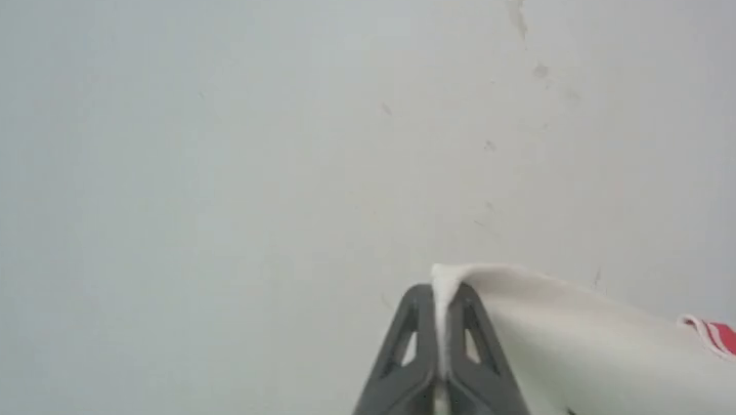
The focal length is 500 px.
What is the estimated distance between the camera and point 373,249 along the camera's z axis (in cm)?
58.4

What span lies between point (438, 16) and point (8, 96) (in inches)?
17.59

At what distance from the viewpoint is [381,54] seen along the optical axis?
560 mm

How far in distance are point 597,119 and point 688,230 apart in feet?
0.616

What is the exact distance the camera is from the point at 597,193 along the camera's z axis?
0.570 meters

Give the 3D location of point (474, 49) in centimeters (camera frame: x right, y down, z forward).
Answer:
(11.7, -17.2, 55.6)

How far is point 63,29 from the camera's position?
568 millimetres

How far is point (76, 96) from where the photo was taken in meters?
0.576

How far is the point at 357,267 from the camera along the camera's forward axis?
587 mm

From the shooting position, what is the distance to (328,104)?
0.568 m

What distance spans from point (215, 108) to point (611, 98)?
1.434 feet

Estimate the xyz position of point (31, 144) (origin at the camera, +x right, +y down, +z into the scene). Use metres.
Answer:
(-0.342, -0.062, 0.582)

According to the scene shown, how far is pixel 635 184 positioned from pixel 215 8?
0.501m

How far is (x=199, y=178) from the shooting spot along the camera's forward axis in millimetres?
581

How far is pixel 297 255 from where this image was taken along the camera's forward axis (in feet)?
1.926

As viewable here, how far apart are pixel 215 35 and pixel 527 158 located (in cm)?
35.5

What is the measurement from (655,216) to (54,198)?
67.9cm

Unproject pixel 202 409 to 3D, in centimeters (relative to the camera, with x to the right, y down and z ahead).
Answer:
(-19.5, 23.9, 61.0)
